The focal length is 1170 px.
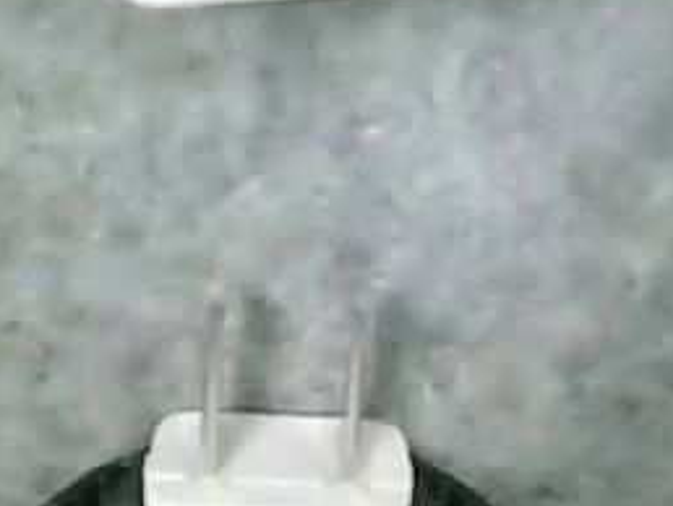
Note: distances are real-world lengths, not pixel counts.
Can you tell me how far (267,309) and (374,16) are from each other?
0.094 feet

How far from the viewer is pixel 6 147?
0.338ft

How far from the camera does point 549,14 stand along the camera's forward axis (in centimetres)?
10.3

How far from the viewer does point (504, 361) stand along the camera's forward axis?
0.115 meters

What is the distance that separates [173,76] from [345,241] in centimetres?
2.2

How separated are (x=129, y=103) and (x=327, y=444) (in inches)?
1.42

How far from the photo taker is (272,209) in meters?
0.107

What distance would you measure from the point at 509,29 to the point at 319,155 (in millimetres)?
20

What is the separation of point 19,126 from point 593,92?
5.1cm

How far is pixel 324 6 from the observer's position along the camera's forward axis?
101 mm

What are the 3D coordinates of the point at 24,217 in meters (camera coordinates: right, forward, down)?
(-0.028, 0.105, -0.003)

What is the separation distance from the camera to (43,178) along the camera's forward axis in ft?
0.343

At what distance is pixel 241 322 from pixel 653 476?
0.046m

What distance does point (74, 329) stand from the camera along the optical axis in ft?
0.360

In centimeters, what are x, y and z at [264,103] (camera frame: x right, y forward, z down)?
(-0.6, 10.4, -1.3)

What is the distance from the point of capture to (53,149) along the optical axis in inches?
4.08

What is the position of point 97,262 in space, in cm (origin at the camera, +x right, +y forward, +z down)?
(-2.2, 10.8, 0.1)

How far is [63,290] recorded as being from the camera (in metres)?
0.108
